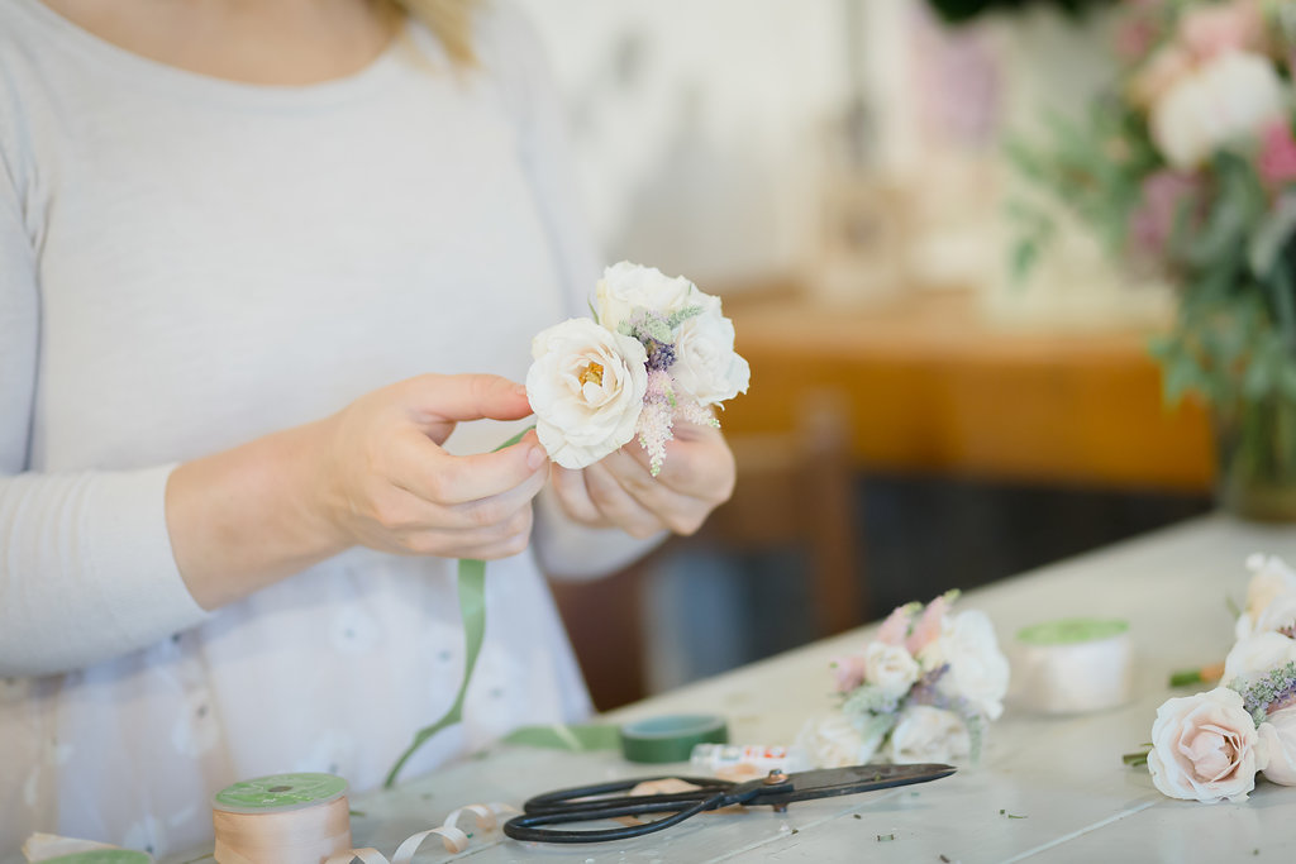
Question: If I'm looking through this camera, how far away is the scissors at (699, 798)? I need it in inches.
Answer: 43.1 in

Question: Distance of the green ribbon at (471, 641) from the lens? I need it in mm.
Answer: 1199 mm

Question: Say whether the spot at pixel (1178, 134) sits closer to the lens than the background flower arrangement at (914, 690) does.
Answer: no

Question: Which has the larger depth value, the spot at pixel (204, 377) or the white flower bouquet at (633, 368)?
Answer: the spot at pixel (204, 377)

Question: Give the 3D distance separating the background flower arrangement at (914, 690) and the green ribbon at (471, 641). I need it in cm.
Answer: 23.9 cm

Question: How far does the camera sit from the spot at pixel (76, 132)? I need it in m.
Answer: 1.258 m

